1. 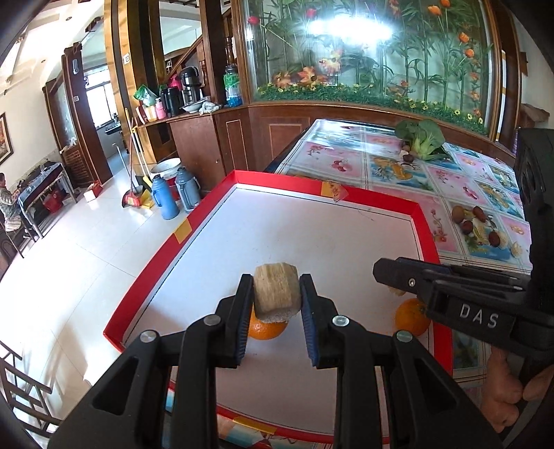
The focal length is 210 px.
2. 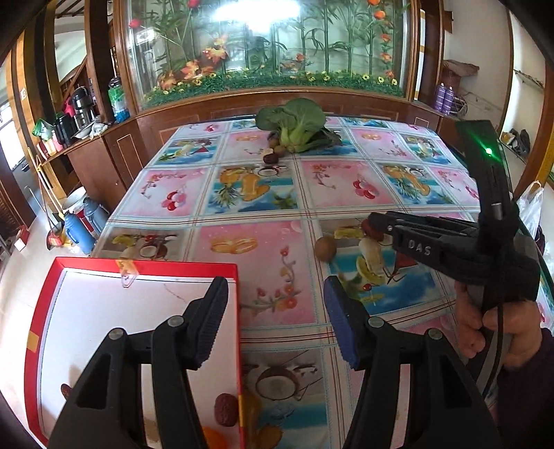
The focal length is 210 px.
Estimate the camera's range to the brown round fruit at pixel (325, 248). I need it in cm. about 19.6cm
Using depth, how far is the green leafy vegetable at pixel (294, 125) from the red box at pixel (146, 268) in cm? about 31.1cm
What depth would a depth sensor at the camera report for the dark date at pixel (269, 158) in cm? about 33.5cm
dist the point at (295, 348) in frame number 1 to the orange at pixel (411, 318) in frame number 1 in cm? about 8.8cm
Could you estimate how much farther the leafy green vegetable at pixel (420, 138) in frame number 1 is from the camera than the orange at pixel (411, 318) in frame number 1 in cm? about 24.1cm
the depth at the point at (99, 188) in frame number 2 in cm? about 108.3cm
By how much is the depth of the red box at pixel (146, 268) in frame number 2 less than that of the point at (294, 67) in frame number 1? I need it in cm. 85.1cm
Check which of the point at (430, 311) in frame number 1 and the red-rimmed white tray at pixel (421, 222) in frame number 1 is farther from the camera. the red-rimmed white tray at pixel (421, 222) in frame number 1
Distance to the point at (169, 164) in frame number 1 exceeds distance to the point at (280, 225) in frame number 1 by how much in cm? about 132.1cm
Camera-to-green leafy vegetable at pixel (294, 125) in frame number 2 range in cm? about 33.4cm
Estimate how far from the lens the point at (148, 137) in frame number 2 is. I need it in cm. about 105.9cm
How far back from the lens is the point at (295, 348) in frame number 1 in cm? about 13.5cm
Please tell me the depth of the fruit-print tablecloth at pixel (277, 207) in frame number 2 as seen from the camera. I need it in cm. about 26.7cm
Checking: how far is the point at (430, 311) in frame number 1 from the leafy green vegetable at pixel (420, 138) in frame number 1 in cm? about 45.2cm
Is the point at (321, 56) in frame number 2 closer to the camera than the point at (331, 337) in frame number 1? no
